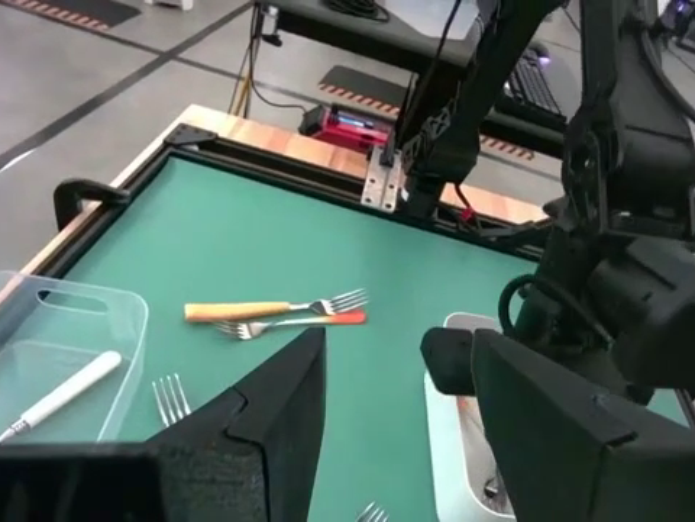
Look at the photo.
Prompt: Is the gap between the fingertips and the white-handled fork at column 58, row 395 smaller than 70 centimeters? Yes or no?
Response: yes

